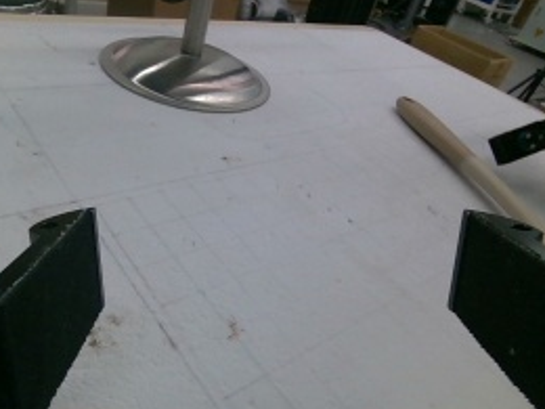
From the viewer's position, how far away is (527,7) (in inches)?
149.50

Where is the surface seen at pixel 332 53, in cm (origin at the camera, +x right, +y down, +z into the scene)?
(7.2, -18.5, 57.0)

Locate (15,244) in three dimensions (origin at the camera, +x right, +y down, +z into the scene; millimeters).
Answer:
(-114, 18, 192)

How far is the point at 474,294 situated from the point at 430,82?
54.6 centimetres

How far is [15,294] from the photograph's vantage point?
65 millimetres

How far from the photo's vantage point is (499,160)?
38.7 centimetres

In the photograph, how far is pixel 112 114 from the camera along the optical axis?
1.006ft

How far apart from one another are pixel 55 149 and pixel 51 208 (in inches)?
2.15

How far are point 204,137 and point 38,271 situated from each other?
0.251m

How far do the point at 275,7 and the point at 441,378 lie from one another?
254.7 cm

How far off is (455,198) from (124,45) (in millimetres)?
305

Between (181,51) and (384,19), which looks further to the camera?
(384,19)

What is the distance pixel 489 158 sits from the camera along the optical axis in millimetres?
446

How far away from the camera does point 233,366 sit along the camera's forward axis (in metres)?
0.179

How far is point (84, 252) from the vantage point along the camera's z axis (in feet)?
0.301

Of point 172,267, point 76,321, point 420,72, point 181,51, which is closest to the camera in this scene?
point 76,321

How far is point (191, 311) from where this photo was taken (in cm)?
19.4

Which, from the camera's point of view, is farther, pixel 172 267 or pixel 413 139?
pixel 413 139

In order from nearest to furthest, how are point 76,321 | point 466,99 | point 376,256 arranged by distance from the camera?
1. point 76,321
2. point 376,256
3. point 466,99

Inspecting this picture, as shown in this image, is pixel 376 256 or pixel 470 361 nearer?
pixel 470 361

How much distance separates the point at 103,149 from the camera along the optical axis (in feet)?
0.887

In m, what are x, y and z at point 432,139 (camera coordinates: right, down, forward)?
(0.140, -0.057, 0.414)

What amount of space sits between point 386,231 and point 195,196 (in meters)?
0.120
